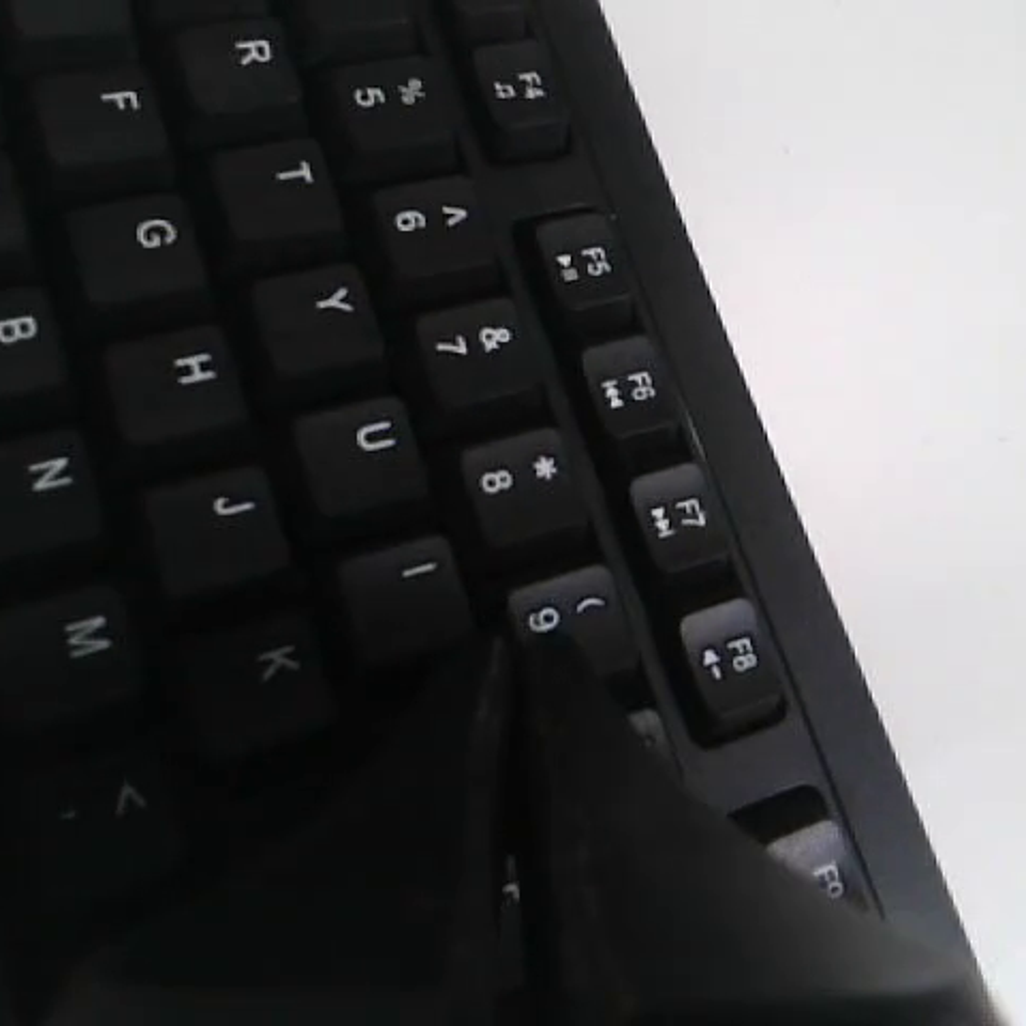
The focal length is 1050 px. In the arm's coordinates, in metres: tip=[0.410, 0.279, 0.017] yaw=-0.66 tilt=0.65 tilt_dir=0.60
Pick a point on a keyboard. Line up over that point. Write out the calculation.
Keyboard: pixel (276, 351)
Going straight down, the gripper lands at: (499, 764)
Error right in the image ~ -0.029 m
Error up in the image ~ 0.051 m
Image right, in the arm's axes = (cos(yaw), sin(yaw)) = (cos(-0.66), sin(-0.66)) = (0.790, -0.613)
Image up, in the arm's axes = (-sin(yaw), cos(yaw)) = (0.613, 0.790)
Move = error right * image right + error up * image up = -0.029 * (0.790, -0.613) + 0.051 * (0.613, 0.790) = (0.008, 0.058) m
Goal = tip + move = (0.410, 0.279) + (0.008, 0.058) = (0.418, 0.337) m
Distance to move = sqrt(0.008**2 + 0.058**2) = 0.059 m
Lined up before moving (within 0.02 m)? 0.059 >= 0.02, so no
